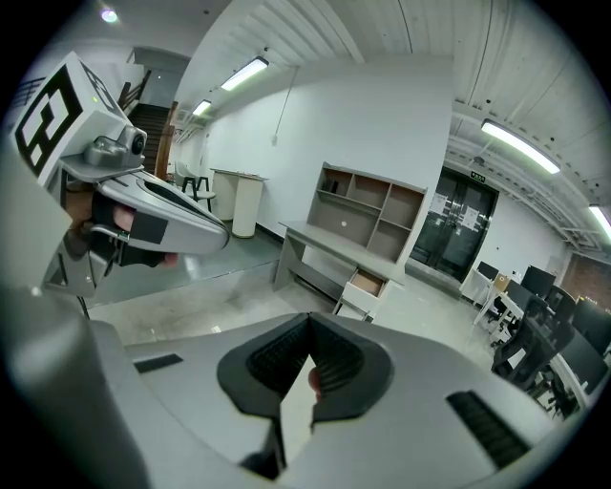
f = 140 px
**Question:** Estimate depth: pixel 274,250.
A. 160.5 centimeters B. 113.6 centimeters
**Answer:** A. 160.5 centimeters

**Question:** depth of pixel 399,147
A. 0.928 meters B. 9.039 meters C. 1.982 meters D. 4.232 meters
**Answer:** A. 0.928 meters

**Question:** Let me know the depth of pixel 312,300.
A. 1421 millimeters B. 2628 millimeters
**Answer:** A. 1421 millimeters

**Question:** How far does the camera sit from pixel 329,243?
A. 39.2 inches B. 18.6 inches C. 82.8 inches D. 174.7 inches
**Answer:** A. 39.2 inches

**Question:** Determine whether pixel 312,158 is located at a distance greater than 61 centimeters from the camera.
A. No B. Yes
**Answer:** B. Yes

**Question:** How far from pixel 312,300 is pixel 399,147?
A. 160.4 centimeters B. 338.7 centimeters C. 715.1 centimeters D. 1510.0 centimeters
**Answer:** A. 160.4 centimeters

